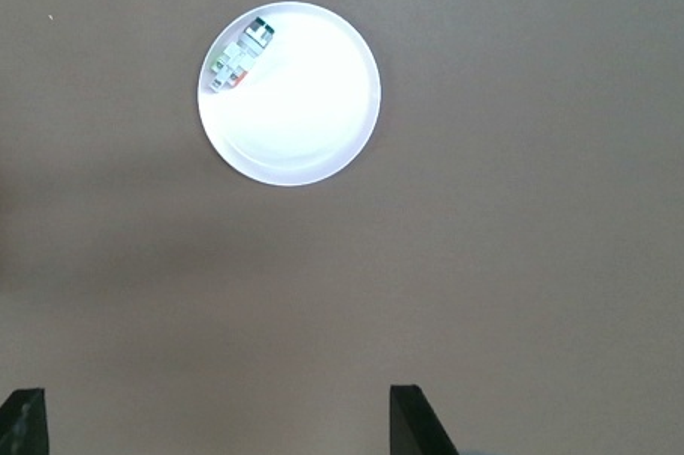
the plate seen at (299, 119) width estimate	0.185 meters
the plate seen at (299, 119) z distance from camera	0.605 meters
